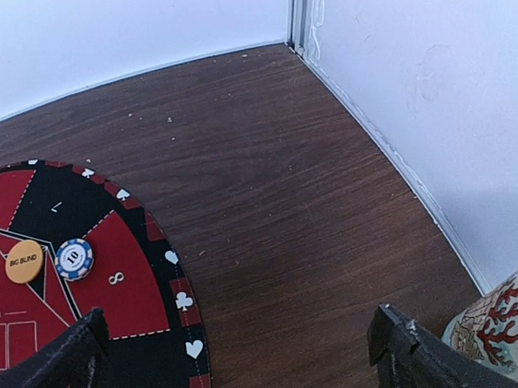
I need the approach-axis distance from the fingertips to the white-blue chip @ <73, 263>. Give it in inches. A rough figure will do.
Looking down the gripper's axis, the fingertips are behind the white-blue chip @ <73, 263> by 5 inches.

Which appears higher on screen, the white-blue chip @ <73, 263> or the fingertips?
The white-blue chip @ <73, 263> is higher in the image.

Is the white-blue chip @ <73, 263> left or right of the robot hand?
Compared with the jaws, the white-blue chip @ <73, 263> is off to the left.

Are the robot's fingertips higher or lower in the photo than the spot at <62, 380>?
The robot's fingertips are higher in the photo.

